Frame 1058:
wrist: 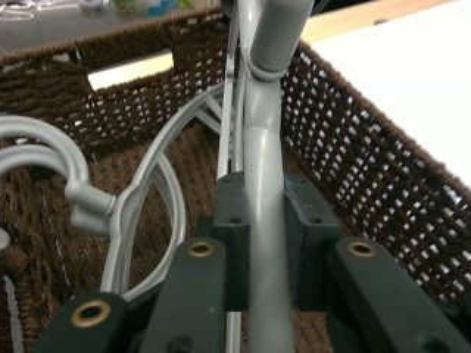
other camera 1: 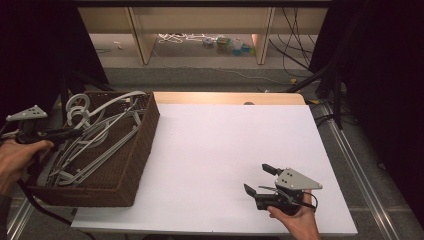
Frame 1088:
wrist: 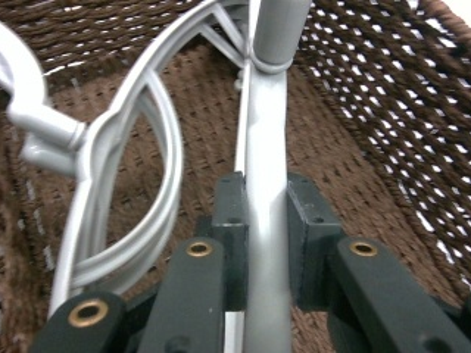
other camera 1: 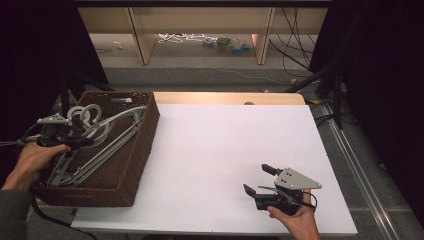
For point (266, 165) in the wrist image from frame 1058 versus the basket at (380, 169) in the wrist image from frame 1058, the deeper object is the basket at (380, 169) in the wrist image from frame 1058.
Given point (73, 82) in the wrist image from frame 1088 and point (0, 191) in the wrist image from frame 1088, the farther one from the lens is point (73, 82) in the wrist image from frame 1088.
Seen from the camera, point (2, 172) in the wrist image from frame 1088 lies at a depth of 196 millimeters.
